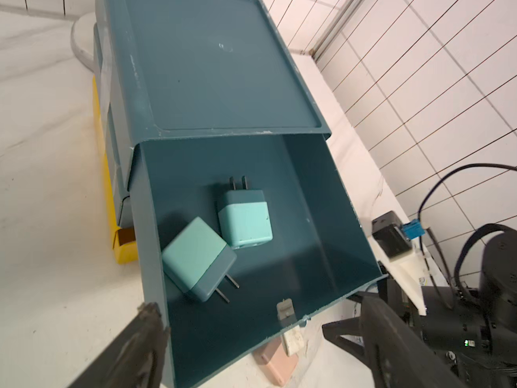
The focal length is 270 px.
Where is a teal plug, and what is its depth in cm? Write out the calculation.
Location: (243, 207)
Opposite edges: (218, 216), (267, 207)
Span in pixels = sqrt((267 - 218)^2 + (216 - 207)^2) = 50 px
Real span: about 4.4 cm
Depth = focal length * real span / span in pixels = 270 * 4.4 / 50 = 23.8 cm
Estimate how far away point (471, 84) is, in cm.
58.8
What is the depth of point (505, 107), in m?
0.546
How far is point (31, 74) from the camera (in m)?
0.382
